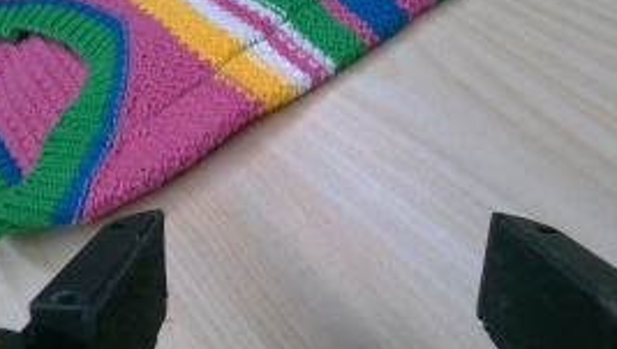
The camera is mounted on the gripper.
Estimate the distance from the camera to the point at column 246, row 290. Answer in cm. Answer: About 14.7 centimetres.
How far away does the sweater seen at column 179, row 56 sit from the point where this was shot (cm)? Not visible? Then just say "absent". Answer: Close to 18.5 centimetres.
